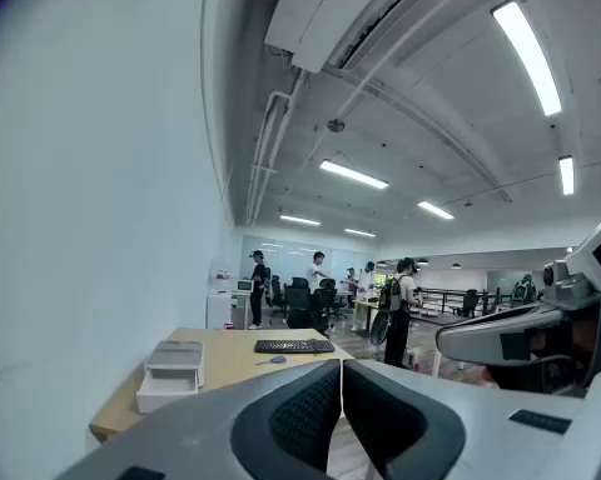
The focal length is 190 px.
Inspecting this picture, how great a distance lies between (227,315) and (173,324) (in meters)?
1.25

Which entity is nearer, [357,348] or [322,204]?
[357,348]

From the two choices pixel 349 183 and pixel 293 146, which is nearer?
pixel 293 146

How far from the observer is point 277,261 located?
218.31 inches

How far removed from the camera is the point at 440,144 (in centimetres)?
252.5

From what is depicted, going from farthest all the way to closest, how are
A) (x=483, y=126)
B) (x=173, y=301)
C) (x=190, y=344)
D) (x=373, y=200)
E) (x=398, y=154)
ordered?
(x=373, y=200)
(x=398, y=154)
(x=483, y=126)
(x=173, y=301)
(x=190, y=344)

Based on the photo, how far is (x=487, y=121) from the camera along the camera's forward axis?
163.1 centimetres

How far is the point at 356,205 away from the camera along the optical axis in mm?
5774

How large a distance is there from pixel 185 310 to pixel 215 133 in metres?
1.42

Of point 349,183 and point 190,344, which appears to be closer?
point 190,344

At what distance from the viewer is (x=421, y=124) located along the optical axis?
2.08 m

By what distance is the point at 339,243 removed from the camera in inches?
218.42

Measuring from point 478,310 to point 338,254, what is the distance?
4.15 metres

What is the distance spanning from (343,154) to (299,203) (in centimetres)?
253.1

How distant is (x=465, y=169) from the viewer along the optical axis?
2819 mm

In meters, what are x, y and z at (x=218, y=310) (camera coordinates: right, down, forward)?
(-1.031, 0.836, 2.187)

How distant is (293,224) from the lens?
5734mm

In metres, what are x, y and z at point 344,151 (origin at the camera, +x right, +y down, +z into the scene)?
(0.804, -1.728, 3.479)

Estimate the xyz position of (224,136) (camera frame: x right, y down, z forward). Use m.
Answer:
(-0.784, -1.047, 1.827)

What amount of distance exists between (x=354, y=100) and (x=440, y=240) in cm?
444.8

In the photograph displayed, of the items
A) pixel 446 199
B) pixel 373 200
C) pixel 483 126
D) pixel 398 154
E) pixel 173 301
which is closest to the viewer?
pixel 173 301

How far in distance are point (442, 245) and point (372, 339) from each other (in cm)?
413.7

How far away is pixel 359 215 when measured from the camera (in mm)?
5607
